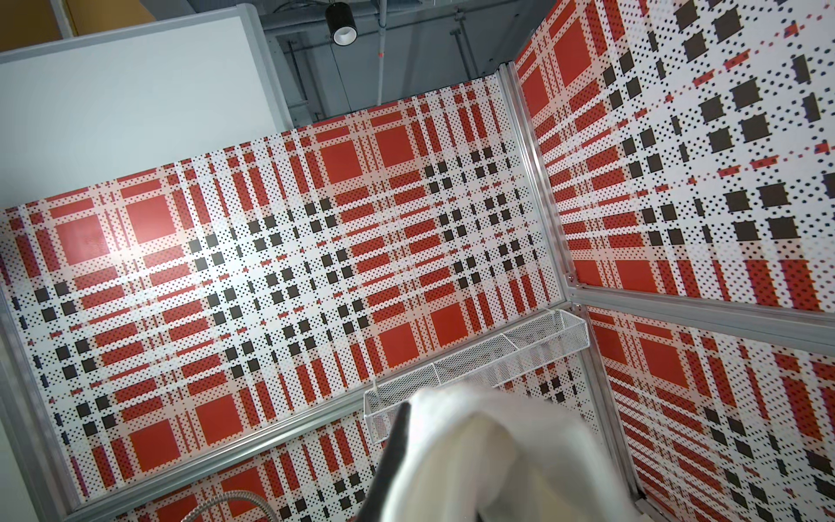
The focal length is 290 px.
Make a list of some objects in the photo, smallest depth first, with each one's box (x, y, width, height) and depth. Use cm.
1. white wire basket: [364, 310, 226, 132]; 54.4 cm
2. whiteboard: [0, 4, 292, 205]; 56.2 cm

